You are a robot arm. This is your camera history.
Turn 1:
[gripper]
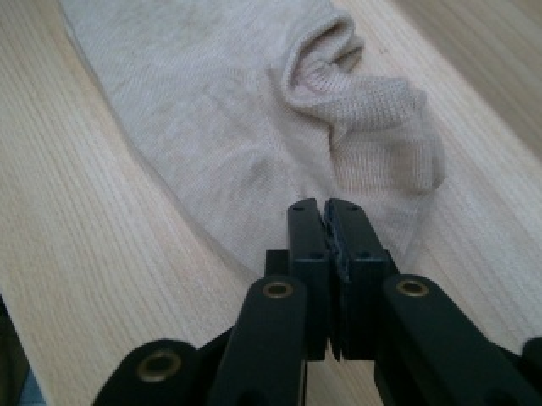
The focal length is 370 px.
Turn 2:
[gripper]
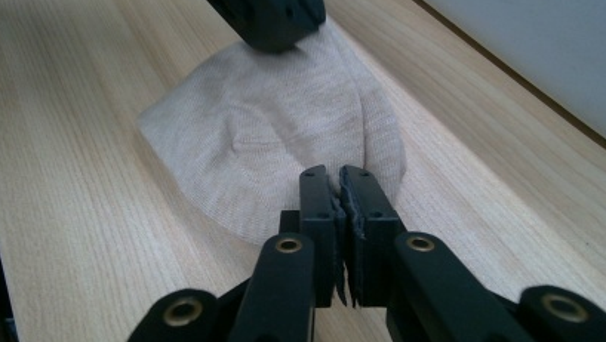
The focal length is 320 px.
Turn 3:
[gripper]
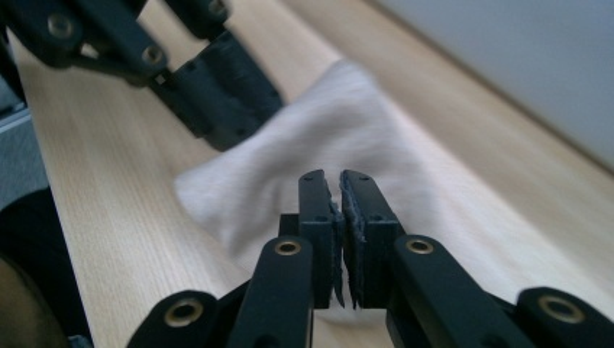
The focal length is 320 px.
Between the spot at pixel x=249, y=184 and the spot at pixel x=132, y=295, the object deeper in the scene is the spot at pixel x=132, y=295.
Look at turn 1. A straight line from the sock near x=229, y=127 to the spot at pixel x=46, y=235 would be 7.5 cm long.
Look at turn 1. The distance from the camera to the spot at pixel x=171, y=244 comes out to 12.6 cm.
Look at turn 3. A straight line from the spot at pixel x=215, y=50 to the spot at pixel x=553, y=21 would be 12.9 cm long.
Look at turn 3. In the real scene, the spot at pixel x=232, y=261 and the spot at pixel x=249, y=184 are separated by 5.6 cm, point to point.
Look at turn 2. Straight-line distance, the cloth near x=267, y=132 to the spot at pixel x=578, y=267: 11.8 cm.
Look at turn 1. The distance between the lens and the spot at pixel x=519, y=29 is 12.8 cm.
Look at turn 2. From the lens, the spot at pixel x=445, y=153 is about 13.3 cm away.
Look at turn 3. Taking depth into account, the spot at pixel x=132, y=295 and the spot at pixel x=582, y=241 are 19.2 cm apart.
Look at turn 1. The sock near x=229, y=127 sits 13.4 cm from the camera.
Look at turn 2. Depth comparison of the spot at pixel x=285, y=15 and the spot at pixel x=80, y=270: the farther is the spot at pixel x=80, y=270.
